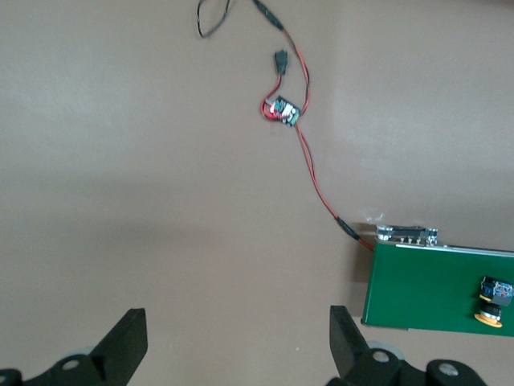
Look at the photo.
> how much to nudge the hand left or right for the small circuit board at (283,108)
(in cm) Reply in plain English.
The sideways correction needed to align the end effector with the small circuit board at (283,108) is 5.1 cm to the right.
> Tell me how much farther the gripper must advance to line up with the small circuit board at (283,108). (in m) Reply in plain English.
In the gripper's forward direction, the gap from the tips to the small circuit board at (283,108) measures 0.396 m.
